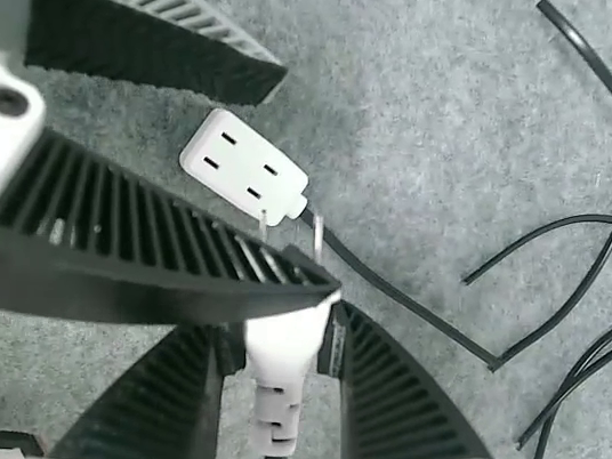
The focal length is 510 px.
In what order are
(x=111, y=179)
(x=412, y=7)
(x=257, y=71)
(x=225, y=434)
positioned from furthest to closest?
(x=225, y=434) → (x=412, y=7) → (x=257, y=71) → (x=111, y=179)

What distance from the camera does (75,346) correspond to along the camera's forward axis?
237mm

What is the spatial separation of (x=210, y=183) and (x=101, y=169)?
0.132m

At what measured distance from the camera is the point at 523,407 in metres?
0.298

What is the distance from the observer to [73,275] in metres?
0.072

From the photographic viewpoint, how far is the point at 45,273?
0.233 ft

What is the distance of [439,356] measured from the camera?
27.9cm

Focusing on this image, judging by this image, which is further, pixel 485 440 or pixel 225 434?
pixel 485 440

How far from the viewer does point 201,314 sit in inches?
3.36

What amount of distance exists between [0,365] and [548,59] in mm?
297

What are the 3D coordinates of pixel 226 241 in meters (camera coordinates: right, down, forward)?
(-0.014, 0.002, 0.091)

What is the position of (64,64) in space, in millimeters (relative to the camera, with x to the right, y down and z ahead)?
(-52, -36, 112)

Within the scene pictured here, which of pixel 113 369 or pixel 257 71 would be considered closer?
pixel 257 71

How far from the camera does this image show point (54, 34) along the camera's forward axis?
10.5 cm

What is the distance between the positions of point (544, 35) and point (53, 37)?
9.11 inches

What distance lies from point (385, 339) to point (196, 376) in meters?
0.040

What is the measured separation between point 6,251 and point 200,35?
64 millimetres

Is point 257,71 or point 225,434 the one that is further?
point 225,434

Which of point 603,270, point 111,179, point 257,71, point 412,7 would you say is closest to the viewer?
point 111,179

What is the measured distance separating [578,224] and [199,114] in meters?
0.208

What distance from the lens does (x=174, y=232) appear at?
85mm

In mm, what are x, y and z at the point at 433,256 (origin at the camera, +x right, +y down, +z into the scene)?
(66, 14, 265)

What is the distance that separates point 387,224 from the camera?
256 millimetres
